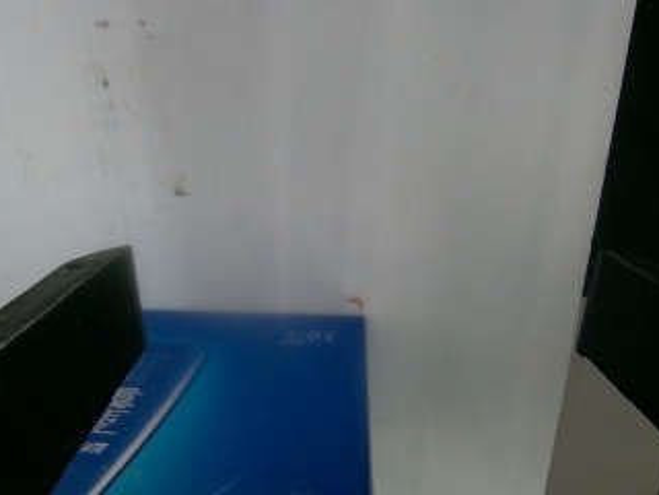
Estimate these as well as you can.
1. Depth-wise, which is further back, the blue box @ [239, 411] or the spot at [495, 376]?
1) the blue box @ [239, 411] 2) the spot at [495, 376]
2
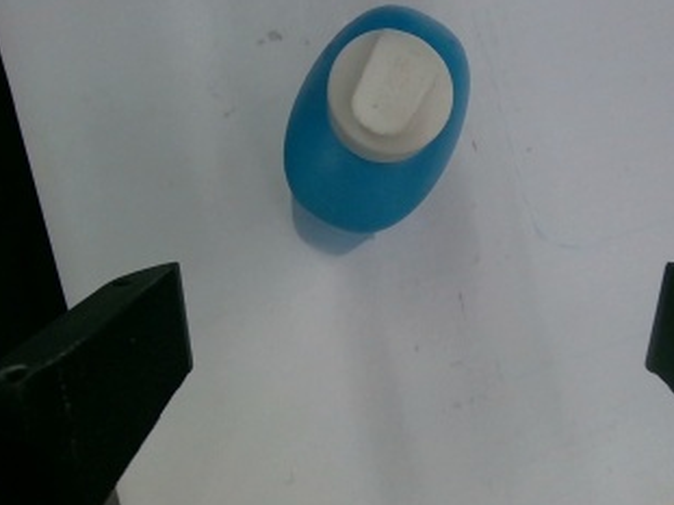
2. Depth-wise, which is further back, the white cap @ [389, 94] or the spot at [386, 475]?
1) the white cap @ [389, 94] 2) the spot at [386, 475]
2
